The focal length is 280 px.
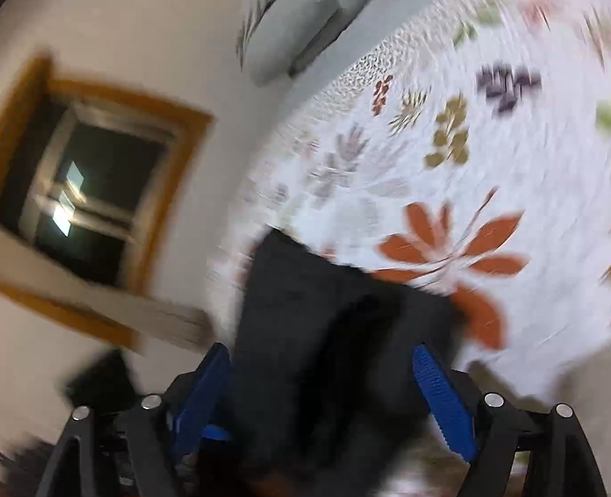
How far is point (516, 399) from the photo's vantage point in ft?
0.303

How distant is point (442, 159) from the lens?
0.212 meters

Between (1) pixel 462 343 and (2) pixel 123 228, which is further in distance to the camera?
(2) pixel 123 228

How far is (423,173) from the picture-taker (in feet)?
0.759

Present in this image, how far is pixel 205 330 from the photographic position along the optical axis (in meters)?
1.716

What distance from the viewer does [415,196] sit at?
0.232 meters

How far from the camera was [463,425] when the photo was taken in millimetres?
59

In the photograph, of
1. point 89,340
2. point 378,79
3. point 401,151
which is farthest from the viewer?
point 89,340

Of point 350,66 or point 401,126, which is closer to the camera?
point 401,126

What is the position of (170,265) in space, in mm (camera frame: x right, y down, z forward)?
(-889, 95, 1648)

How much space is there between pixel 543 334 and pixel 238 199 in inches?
49.32

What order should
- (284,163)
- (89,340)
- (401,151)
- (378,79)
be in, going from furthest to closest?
(89,340) > (284,163) > (378,79) > (401,151)

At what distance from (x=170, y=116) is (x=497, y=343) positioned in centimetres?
207.0

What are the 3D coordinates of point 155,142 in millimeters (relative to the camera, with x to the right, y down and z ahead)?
(-1049, -752, 1609)

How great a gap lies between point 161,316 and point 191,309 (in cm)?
19.5

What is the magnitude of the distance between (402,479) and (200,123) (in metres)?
2.039

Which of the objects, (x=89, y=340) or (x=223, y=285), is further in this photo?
(x=89, y=340)

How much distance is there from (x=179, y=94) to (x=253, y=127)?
2.065 ft

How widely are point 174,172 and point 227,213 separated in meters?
0.471

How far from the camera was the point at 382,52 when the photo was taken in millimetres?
454

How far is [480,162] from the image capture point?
0.558ft

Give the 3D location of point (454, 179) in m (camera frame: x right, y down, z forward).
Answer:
(0.118, -0.057, 0.192)

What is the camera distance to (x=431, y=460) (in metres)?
0.119
